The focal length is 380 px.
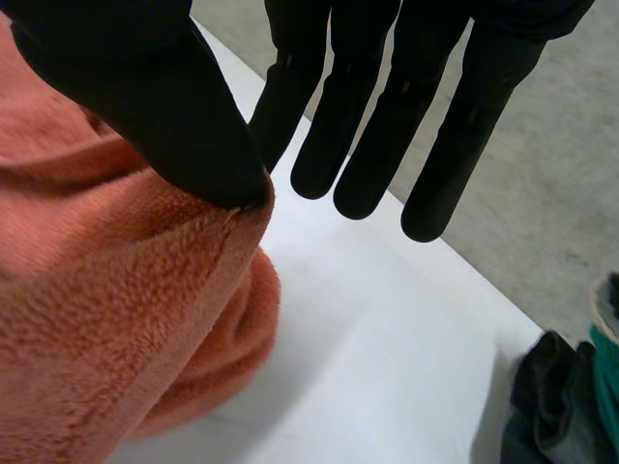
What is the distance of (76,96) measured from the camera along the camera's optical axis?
2.62 inches

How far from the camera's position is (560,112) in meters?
0.503

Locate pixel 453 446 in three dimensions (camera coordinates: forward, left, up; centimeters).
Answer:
(27.5, -10.7, -15.9)

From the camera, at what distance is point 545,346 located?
1.118 feet

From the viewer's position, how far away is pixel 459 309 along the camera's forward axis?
451 mm

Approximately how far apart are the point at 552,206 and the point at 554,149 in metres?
0.079

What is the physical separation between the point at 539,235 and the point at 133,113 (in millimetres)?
604

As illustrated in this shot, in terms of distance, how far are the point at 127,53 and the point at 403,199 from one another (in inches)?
23.70

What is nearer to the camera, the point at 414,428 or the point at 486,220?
the point at 414,428

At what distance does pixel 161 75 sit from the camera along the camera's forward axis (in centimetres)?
6.6

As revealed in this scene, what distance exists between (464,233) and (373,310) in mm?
322

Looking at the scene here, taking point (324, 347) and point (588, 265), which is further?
point (588, 265)

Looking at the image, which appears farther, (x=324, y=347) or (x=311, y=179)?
(x=324, y=347)

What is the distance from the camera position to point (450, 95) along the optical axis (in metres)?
0.565

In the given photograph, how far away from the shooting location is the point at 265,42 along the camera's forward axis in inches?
27.58

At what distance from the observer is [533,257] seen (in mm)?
556

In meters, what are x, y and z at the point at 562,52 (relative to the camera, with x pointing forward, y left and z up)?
(0.489, -0.332, 0.229)

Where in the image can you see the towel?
(116, 309)
